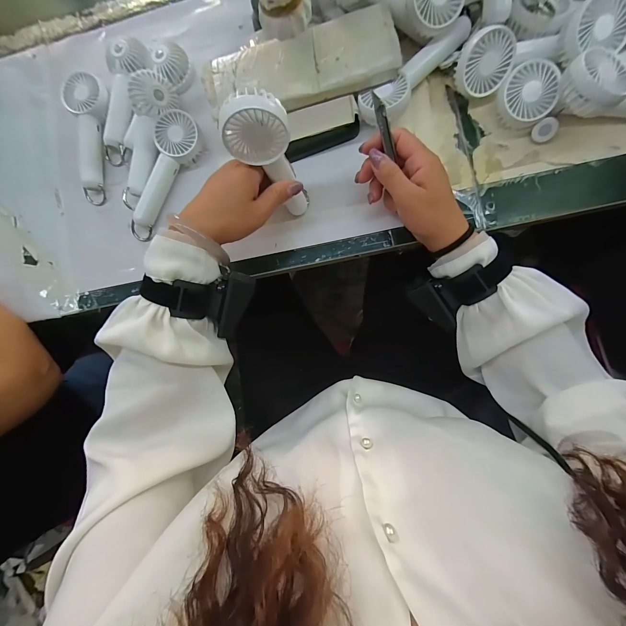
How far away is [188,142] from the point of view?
35.9cm

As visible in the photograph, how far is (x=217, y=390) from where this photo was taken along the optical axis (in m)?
0.31

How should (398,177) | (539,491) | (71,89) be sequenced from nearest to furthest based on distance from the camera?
(539,491), (398,177), (71,89)

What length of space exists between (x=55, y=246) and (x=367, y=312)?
50.1 cm

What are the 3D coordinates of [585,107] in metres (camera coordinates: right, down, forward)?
(0.257, -0.194, 0.270)

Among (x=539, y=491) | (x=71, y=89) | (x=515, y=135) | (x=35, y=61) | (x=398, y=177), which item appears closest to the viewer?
(x=539, y=491)

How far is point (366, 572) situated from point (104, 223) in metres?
0.48

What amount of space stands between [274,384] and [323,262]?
27.5cm

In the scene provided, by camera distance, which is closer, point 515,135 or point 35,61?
point 515,135

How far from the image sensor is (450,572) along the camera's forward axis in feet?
0.53

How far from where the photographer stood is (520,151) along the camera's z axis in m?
0.33

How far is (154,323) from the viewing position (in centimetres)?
25.5

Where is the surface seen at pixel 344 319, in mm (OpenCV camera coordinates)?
(122, 25, 1097)

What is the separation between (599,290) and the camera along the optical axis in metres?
0.58

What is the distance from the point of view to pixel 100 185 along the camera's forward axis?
0.39m

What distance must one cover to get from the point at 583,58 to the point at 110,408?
534mm

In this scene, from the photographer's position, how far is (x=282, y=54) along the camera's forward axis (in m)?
0.32

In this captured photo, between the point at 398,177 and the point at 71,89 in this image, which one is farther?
the point at 71,89

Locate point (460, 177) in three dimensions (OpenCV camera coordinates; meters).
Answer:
(0.174, -0.160, 0.338)

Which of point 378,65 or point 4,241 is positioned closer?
point 378,65

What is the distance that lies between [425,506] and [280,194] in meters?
0.29

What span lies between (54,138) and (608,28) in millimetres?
672

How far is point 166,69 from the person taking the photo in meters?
0.37
